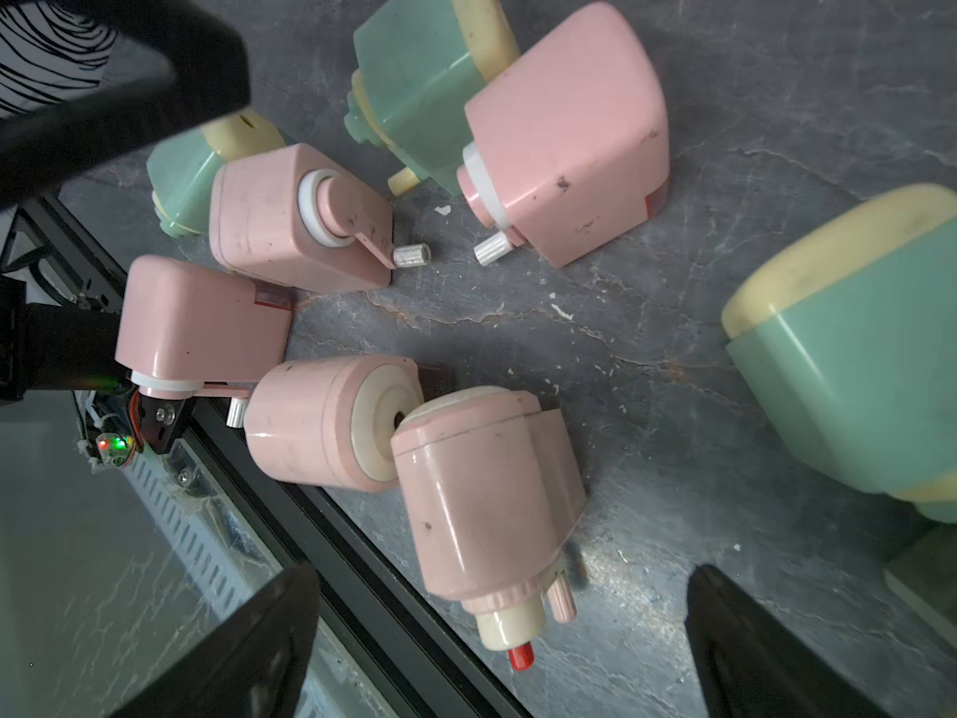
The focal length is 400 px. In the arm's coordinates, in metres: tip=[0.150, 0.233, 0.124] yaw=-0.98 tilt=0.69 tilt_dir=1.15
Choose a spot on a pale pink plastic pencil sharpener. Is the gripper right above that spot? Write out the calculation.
Pale pink plastic pencil sharpener: at (485, 459)
Going straight down, the gripper lands at: (564, 522)
Offset right in the image: about -0.020 m
Offset up in the image: about 0.022 m
Image right, in the arm's axes = (cos(yaw), sin(yaw)) = (cos(-0.98), sin(-0.98)) = (0.557, -0.830)
Image up, in the arm's axes = (-sin(yaw), cos(yaw)) = (0.830, 0.557)
Move = offset right * image right + offset up * image up = -0.020 * (0.557, -0.830) + 0.022 * (0.830, 0.557) = (0.007, 0.029) m
New position = tip + move = (0.150, 0.233) + (0.007, 0.029) = (0.157, 0.262) m
Length of the move = sqrt(0.007^2 + 0.029^2) = 0.030 m
Lined up (within 0.02 m)? 0.030 >= 0.02, so no
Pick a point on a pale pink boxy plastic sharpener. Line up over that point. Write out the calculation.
Pale pink boxy plastic sharpener: at (326, 412)
Going straight down, the gripper lands at: (564, 522)
Offset right in the image: about -0.086 m
Offset up in the image: about 0.036 m
Image right, in the arm's axes = (cos(yaw), sin(yaw)) = (cos(-0.98), sin(-0.98)) = (0.557, -0.830)
Image up, in the arm's axes = (-sin(yaw), cos(yaw)) = (0.830, 0.557)
Move = offset right * image right + offset up * image up = -0.086 * (0.557, -0.830) + 0.036 * (0.830, 0.557) = (-0.018, 0.091) m
New position = tip + move = (0.150, 0.233) + (-0.018, 0.091) = (0.132, 0.324) m
Length of the move = sqrt((-0.018)^2 + 0.091^2) = 0.093 m
Lined up to begin with (within 0.02 m)? 0.093 >= 0.02, so no
